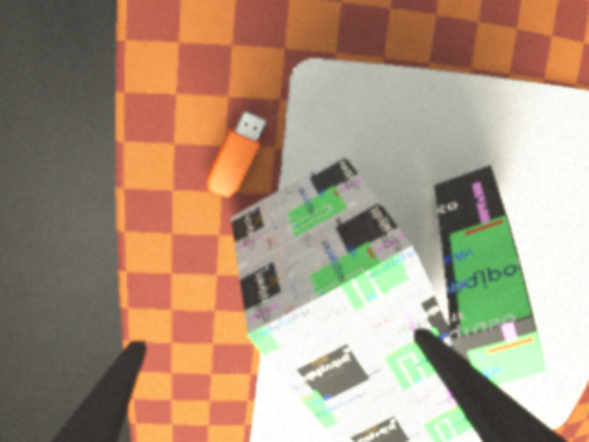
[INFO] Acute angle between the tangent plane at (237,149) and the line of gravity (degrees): 89 deg
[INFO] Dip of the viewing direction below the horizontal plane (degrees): 61 deg
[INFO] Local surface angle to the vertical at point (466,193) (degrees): 0 deg
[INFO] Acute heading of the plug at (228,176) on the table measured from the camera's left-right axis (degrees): 62 deg
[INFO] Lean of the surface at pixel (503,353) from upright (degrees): 69 deg
